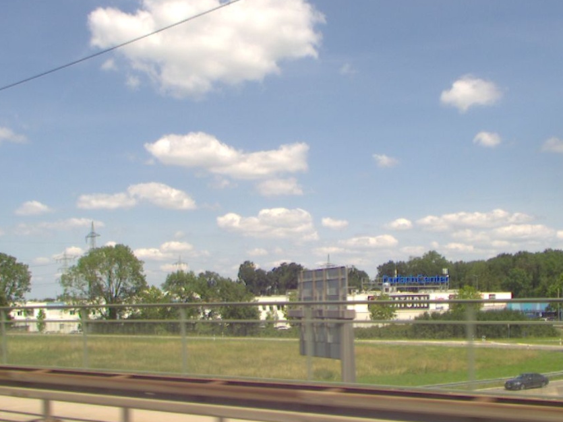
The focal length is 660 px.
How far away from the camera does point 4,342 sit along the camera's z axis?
13474 millimetres

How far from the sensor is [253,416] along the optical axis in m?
5.78

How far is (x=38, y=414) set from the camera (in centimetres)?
845

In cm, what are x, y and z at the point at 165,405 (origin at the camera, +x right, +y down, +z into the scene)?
(-116, 184, 635)

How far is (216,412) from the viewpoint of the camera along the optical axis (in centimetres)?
600

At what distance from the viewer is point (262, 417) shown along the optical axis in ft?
18.7

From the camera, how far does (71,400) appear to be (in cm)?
705

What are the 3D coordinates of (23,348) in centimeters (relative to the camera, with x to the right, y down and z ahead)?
(-528, 269, 1325)

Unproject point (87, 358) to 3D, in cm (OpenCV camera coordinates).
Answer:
(-366, 268, 1221)

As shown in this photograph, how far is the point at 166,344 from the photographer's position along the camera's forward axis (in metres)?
11.3

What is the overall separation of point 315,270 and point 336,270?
201 centimetres

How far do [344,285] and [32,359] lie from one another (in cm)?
1983

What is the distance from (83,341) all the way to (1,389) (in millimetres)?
4512

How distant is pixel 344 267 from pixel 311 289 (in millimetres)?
2006

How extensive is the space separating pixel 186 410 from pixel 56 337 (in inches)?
289

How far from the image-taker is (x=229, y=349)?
1040 cm

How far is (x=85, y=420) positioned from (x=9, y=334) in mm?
6274

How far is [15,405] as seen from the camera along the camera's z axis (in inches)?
364
